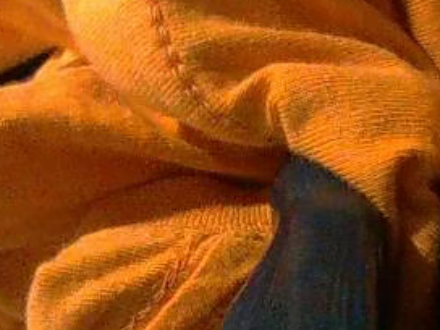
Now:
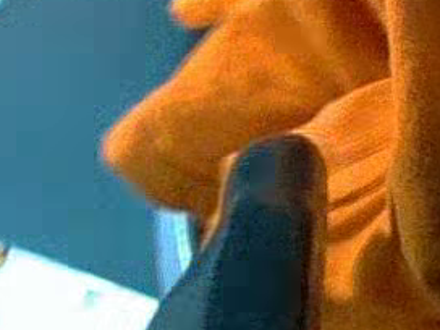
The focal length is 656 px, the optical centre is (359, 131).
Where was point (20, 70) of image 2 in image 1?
out of view
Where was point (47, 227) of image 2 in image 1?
out of view
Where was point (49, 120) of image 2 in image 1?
out of view
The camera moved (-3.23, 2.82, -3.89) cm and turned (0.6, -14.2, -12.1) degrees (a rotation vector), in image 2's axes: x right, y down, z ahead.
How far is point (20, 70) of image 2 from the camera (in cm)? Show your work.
In image 1: out of view, so can't triangulate
Estimated depth ≈ 26.0 cm
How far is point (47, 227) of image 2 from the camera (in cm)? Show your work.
In image 1: out of view, so can't triangulate
Estimated depth ≈ 28.4 cm
